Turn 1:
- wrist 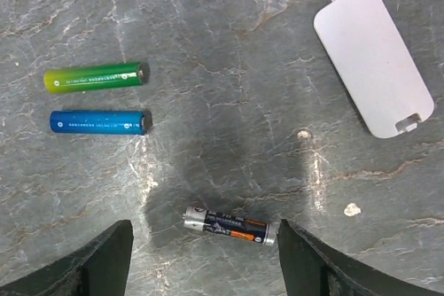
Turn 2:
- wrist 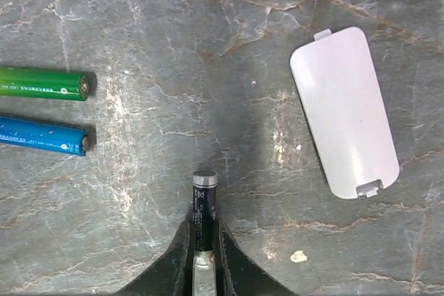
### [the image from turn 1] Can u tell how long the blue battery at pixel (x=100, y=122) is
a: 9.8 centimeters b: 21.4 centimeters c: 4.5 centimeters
c

